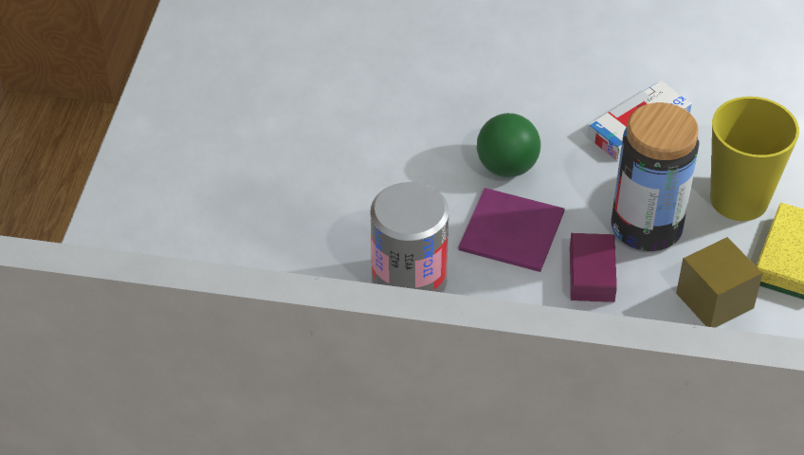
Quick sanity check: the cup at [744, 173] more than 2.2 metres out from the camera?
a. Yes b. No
b
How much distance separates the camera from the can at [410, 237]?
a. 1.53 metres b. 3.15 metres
a
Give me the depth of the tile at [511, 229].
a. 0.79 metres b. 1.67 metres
b
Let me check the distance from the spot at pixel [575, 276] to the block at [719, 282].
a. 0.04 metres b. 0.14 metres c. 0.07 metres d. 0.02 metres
b
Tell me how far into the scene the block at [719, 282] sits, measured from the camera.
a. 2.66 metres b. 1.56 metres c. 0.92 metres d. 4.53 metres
b
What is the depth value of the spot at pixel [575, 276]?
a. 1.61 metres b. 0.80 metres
a
